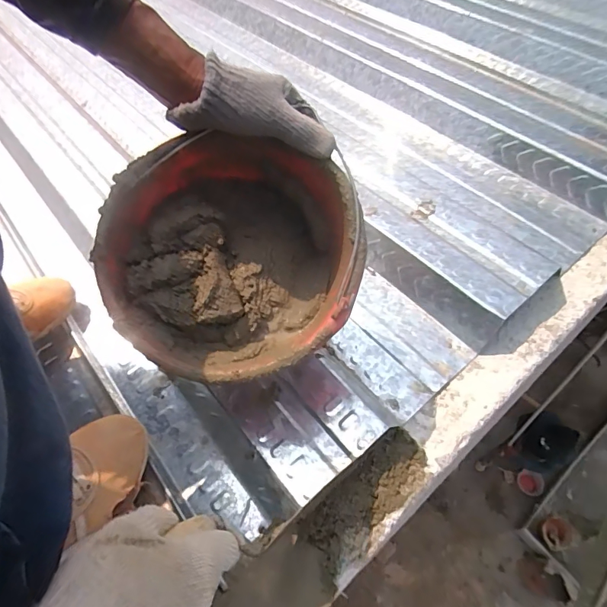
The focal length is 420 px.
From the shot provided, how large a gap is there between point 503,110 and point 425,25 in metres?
0.46

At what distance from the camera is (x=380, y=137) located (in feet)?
2.71

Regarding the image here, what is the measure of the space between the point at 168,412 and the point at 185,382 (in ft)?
0.14

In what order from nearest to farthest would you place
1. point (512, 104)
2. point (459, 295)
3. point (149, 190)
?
1. point (149, 190)
2. point (459, 295)
3. point (512, 104)

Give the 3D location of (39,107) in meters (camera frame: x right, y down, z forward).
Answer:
(-0.549, -0.408, 0.879)

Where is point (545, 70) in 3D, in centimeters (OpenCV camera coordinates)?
(51.2, -49.2, 89.5)

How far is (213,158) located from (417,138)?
523mm

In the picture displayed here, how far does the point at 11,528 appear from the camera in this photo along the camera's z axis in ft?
0.96

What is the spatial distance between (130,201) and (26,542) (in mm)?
287

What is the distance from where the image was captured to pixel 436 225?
626 mm

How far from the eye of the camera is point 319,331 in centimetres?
39.1

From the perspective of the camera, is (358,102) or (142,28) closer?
(142,28)

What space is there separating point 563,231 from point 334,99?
0.54 m

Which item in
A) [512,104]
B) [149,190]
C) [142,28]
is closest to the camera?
[142,28]

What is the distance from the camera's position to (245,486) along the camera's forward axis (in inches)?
19.09

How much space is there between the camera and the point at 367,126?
847 mm

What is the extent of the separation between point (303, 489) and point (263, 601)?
0.11 metres

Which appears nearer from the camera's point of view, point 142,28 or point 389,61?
point 142,28

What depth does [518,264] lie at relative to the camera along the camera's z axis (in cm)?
57.1

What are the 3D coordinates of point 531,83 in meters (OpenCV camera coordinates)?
(0.485, -0.467, 0.899)

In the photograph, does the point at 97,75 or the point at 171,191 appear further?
the point at 97,75

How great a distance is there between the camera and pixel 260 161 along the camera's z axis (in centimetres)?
42.6

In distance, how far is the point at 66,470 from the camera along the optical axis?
279mm
